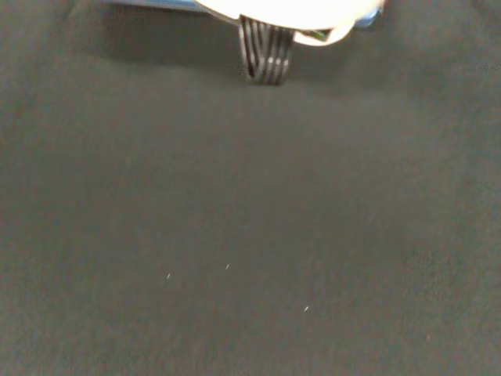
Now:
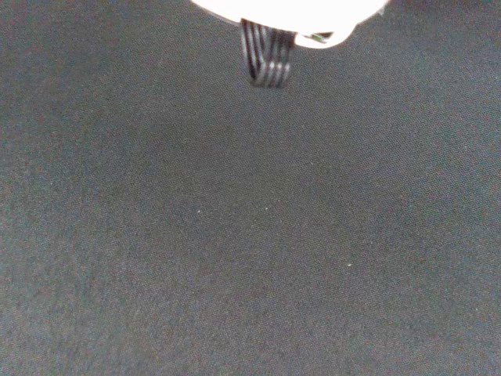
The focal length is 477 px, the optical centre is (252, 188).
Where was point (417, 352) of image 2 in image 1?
out of view
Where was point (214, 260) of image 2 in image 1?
[175, 312]
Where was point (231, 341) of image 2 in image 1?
out of view
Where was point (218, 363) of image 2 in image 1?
out of view
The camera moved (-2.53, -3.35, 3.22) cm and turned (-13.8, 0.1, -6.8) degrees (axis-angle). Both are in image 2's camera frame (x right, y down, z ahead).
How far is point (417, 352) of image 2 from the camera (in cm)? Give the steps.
Same point in image 1: out of view, so can't triangulate
Estimated depth ≈ 20.9 cm
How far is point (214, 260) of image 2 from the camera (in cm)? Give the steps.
Same point in image 1: (175, 312)
Lens distortion: small
With the camera's turn undone = (175, 312) rotated by (13.8, -0.1, 6.8) degrees = (169, 185)
Shift in y = 185 - 260 = -75 px
Pixels from centre = 185 - 188 = -3 px
Depth = (focal length * move down - pixels from centre * move ahead) / shift = (477 * (-3.35) - (-3) * 3.22) / (-75) = (-1597.95 - (-9.66)) / (-75) = -1588.29 / (-75) = 21.2 cm
